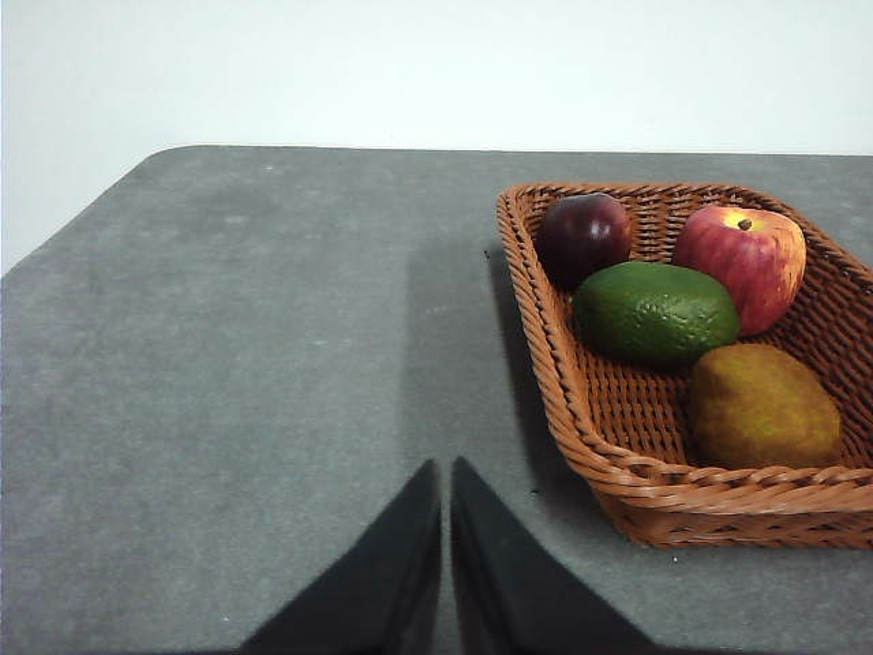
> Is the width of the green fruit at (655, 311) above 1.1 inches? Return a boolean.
True
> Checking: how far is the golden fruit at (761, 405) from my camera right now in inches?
~10.3 inches.
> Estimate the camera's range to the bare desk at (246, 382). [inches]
~13.2 inches.
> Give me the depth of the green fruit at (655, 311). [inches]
~12.5 inches.
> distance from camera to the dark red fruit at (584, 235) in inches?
~15.1 inches.
